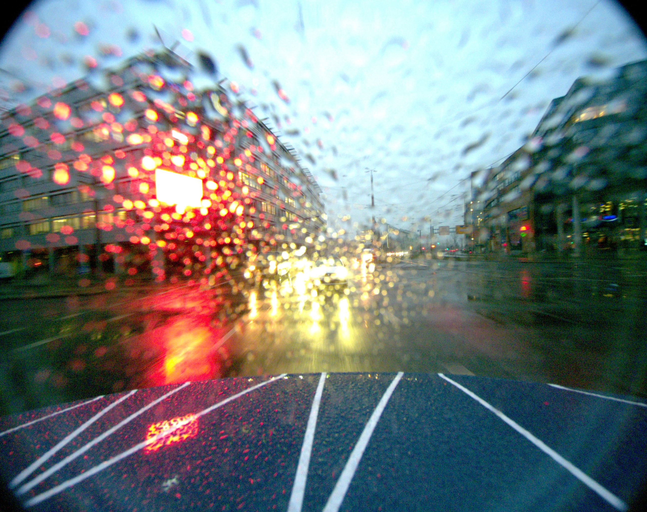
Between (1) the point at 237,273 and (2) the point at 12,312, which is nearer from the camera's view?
(2) the point at 12,312

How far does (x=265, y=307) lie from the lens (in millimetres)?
7500

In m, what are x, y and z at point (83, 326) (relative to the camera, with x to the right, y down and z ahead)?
(-6.47, 1.81, 6.10)

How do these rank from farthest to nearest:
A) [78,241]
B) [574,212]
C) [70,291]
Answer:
[574,212] → [78,241] → [70,291]

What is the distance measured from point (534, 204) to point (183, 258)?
65.6m

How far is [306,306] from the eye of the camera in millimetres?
7498

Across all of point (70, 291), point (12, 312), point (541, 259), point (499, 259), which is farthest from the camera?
point (499, 259)

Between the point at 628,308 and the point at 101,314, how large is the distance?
14787 mm

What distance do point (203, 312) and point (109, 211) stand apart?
29.6 metres

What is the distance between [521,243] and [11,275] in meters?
80.3

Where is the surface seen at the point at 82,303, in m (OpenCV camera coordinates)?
(-10.39, 1.92, 9.75)

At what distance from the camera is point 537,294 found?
7.46 m

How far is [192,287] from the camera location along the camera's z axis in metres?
13.0

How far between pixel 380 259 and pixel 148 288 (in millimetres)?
31213

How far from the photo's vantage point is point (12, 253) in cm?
3474

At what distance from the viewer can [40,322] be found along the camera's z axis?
264 inches

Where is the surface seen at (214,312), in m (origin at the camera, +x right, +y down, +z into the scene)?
(-3.47, 1.69, 7.14)

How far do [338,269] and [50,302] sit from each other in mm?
13119

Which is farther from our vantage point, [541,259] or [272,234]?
[272,234]

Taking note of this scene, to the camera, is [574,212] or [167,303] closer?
[167,303]

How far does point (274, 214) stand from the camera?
133ft

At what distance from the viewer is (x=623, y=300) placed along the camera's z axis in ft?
20.6

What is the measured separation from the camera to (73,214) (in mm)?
27745
